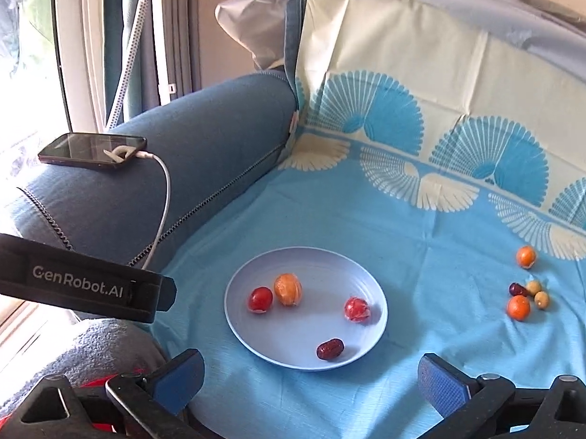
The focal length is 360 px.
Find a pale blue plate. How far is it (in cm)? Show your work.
Pixel: (284, 335)
Edges: (224, 297), (387, 320)
Span in pixels = sqrt((387 - 224)^2 + (320 - 297)^2) = 165 px
Actual span: about 19.8 cm
Distance = focal length * actual span / span in pixels = 360 * 19.8 / 165 = 43.2 cm
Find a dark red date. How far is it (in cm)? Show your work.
Pixel: (328, 351)
Edges: (317, 356), (343, 343)
Span in pixels = sqrt((343 - 317)^2 + (356 - 343)^2) = 29 px
Actual span: about 3.2 cm
Distance = focal length * actual span / span in pixels = 360 * 3.2 / 29 = 39.7 cm
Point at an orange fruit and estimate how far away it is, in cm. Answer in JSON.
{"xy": [517, 308], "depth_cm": 44.7}
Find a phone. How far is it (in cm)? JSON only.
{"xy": [84, 151], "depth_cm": 38.3}
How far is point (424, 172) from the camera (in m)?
0.723
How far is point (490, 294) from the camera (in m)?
0.491
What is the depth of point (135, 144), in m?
0.404
